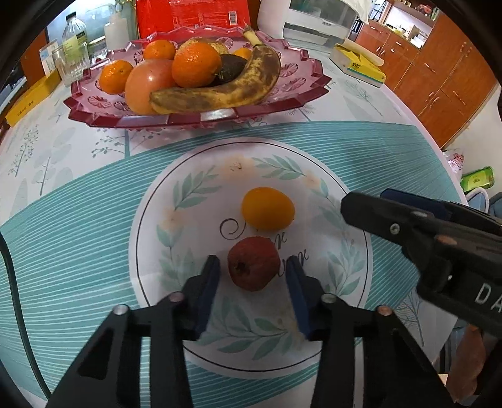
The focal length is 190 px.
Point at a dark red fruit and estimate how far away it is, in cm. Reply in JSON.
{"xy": [253, 263], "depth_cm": 10.5}
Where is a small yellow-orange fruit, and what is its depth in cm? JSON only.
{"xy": [268, 208], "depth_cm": 12.2}
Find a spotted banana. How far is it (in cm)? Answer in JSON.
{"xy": [225, 94], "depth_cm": 13.6}
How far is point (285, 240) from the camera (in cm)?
14.4
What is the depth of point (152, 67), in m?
0.123
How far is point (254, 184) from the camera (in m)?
0.160
